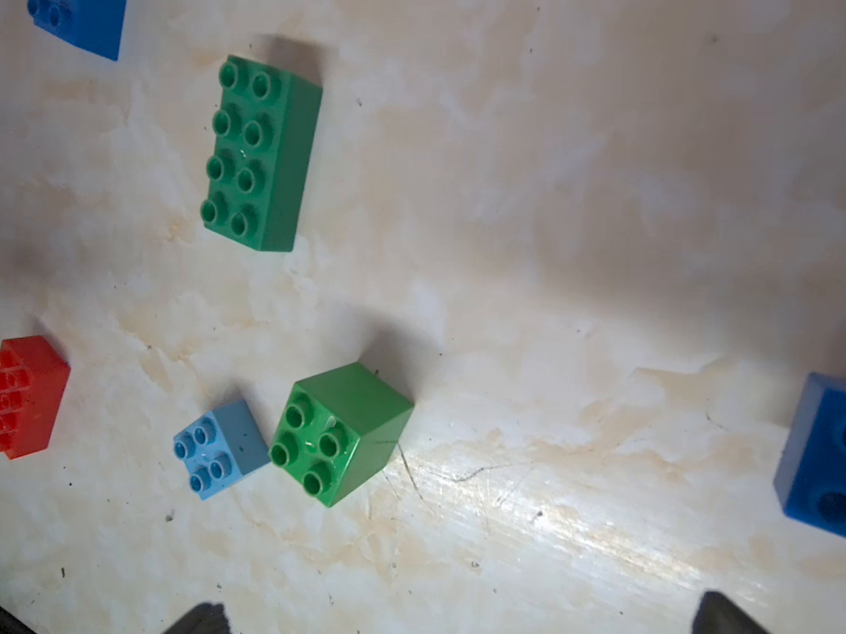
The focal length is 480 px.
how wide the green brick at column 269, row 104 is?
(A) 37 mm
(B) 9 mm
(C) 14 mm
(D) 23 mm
(A) 37 mm
